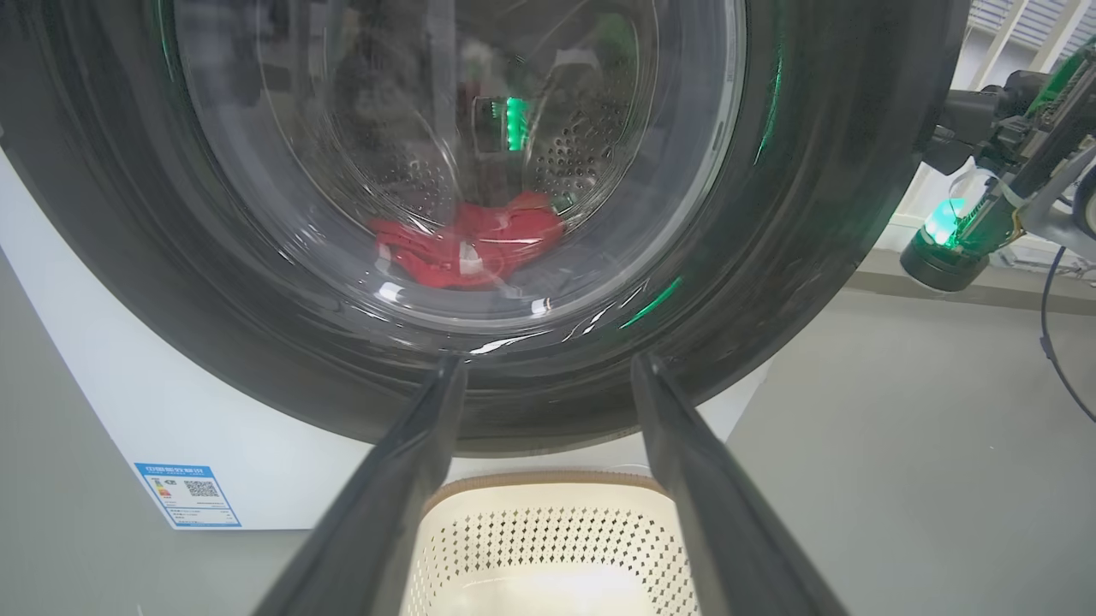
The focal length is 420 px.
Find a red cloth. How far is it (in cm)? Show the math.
Pixel: (515, 232)
Opposite edges: (393, 259), (563, 228)
Size in pixels = sqrt((563 - 393)^2 + (259 - 228)^2) = 173 px
True size: about 14.6 cm
Distance = focal length * true size / size in pixels = 420 * 14.6 / 173 = 35.4 cm
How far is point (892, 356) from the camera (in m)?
1.063
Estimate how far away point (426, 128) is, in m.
0.315
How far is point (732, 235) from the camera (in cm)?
28.1
